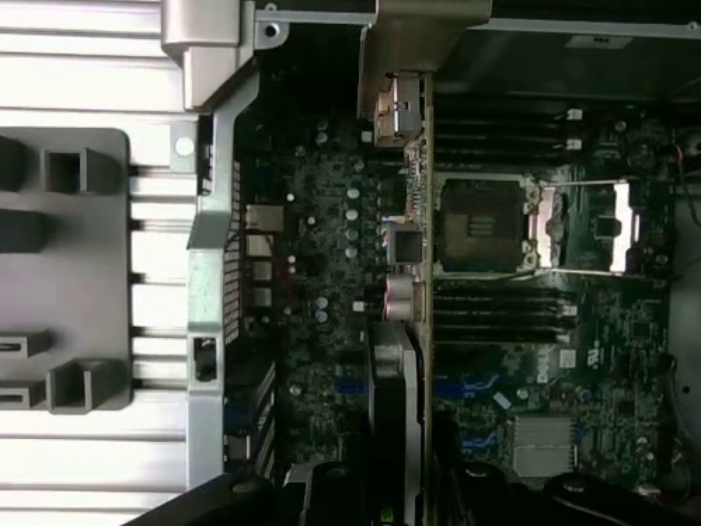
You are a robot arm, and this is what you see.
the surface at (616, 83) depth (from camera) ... 34.8cm.
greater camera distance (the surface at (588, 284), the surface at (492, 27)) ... The surface at (588, 284).
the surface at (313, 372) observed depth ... 39.9cm.
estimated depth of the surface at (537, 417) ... 39.2cm.
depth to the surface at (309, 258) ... 39.2cm.
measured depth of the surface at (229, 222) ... 25.6cm.
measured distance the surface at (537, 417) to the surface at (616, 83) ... 23.4cm.
